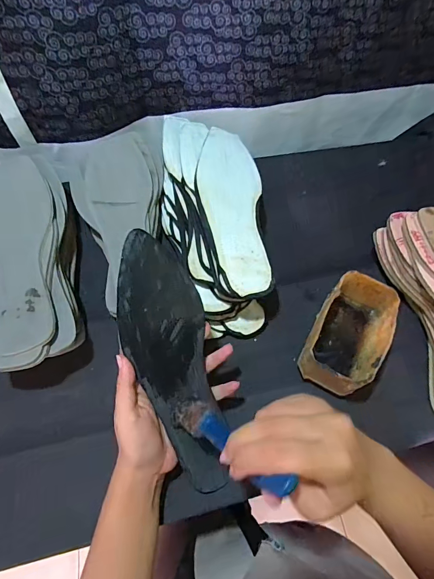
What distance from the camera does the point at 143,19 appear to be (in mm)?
543

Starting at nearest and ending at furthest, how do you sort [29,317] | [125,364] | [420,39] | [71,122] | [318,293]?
[125,364], [29,317], [318,293], [71,122], [420,39]

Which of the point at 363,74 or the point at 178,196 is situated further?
the point at 363,74

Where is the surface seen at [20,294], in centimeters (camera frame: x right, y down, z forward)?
(-21.0, 0.5, 37.4)

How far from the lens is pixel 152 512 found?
316 millimetres

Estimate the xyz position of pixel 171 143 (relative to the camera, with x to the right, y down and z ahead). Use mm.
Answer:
(-65, -206, 495)

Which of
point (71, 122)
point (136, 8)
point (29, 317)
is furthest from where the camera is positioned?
point (71, 122)

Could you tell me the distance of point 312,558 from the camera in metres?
0.368

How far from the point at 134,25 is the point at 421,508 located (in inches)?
27.56

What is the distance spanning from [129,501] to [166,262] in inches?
8.25

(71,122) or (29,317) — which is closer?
(29,317)

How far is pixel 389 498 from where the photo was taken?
26.3cm

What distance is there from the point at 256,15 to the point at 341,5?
150mm

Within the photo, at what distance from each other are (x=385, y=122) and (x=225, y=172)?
57.6cm

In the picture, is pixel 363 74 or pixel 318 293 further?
pixel 363 74

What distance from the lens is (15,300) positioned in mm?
369

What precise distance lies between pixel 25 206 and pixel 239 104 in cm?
46.5

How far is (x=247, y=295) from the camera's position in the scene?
0.380 metres

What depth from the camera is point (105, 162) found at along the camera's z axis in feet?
1.572

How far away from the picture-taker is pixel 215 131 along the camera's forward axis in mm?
524

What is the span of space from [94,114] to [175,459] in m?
0.571

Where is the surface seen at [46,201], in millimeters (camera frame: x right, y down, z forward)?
(-210, -109, 430)

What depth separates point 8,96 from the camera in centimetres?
55.5
